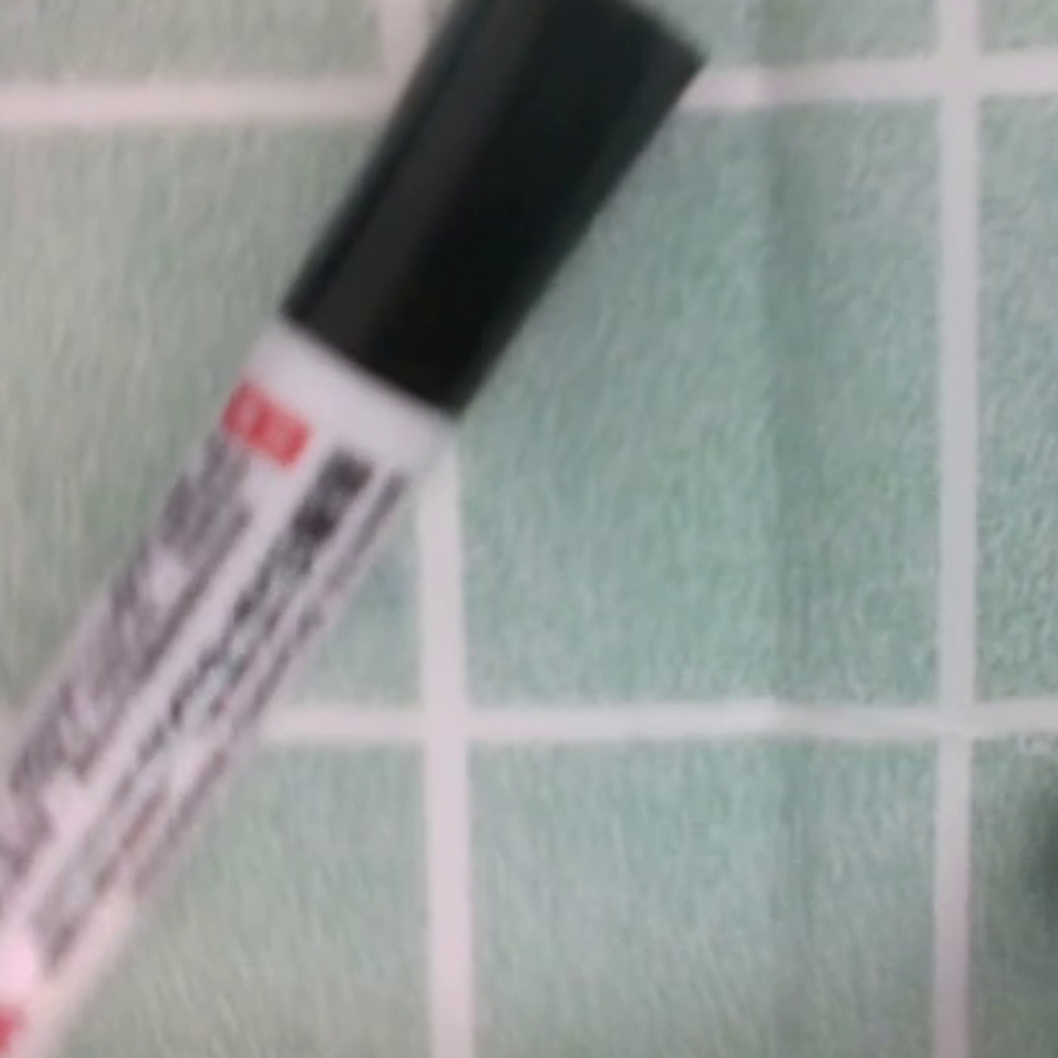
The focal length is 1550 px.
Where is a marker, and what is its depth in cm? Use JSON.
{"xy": [549, 78], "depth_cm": 10.3}
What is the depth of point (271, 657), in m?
0.110
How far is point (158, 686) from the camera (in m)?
0.109
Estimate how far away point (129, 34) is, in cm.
11.4
